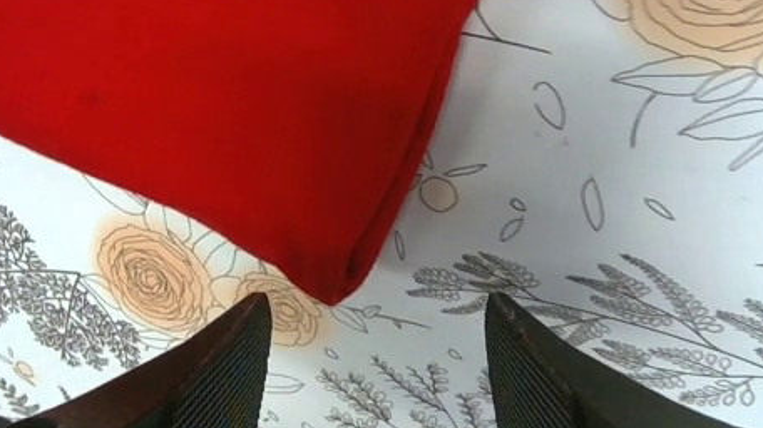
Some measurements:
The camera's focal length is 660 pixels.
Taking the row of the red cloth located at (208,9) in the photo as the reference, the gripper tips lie below it.
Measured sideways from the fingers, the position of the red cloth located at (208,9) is 0.037 meters to the left.
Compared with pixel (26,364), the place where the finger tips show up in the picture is higher.
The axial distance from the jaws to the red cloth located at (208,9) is 0.046 meters.
